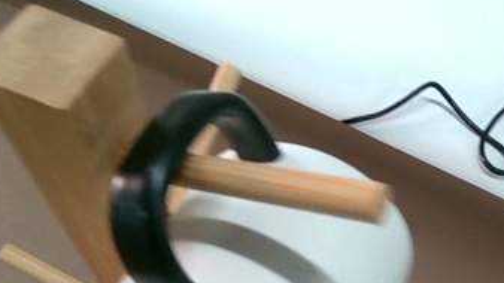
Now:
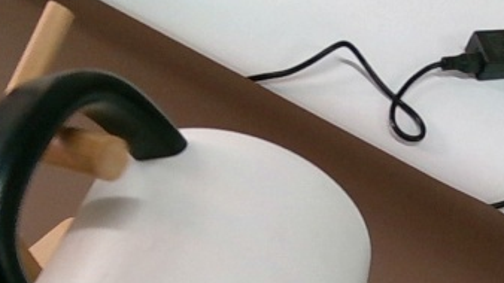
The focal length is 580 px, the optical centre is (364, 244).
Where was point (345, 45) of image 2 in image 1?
[432, 85]
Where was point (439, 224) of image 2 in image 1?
out of view
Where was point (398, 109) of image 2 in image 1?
[487, 144]
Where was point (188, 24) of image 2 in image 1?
[282, 74]
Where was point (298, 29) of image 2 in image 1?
[385, 72]
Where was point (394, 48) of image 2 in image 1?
[478, 86]
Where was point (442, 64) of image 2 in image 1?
out of view
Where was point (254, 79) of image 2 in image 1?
[347, 123]
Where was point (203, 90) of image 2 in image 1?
[301, 135]
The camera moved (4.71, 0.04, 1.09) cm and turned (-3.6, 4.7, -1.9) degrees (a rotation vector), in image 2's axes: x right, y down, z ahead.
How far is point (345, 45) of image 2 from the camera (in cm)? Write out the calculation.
In image 1: (432, 85)
Lens distortion: small
Without the rotation = (432, 85) rotated by (3.6, -4.7, 1.9) degrees = (391, 48)
Disparity in x = 391 − 345 = 46 px
Pixels from centre = 391 − 364 = 27 px
Depth = (focal length × move right − pixels from centre × move ahead) ÷ disparity = (580 × 4.71 − 27 × 1.09) ÷ 46 = (2731.8 − 29.43) ÷ 46 = 2702.37 ÷ 46 = 58.7 cm
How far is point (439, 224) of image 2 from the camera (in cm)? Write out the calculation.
In image 1: out of view, so can't triangulate
Depth by eye ≈ 52.9 cm
